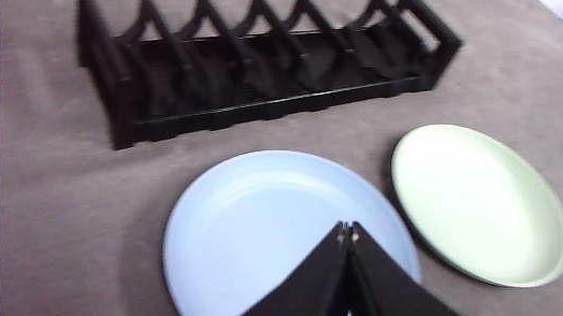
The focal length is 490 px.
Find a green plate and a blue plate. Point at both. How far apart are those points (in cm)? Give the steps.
Green plate: at (479, 202), depth ≈ 52.5 cm
Blue plate: at (271, 242), depth ≈ 39.8 cm
Offset in the image plane ≈ 20.5 cm
Depth offset = 52.5 - 39.8 = 12.7 cm
Straight-line distance = √(offset in the image plane² + depth offset²) = √(20.5² + 12.7²) = 24.1 cm
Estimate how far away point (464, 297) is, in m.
0.435
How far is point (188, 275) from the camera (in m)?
0.347
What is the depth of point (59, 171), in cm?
37.7
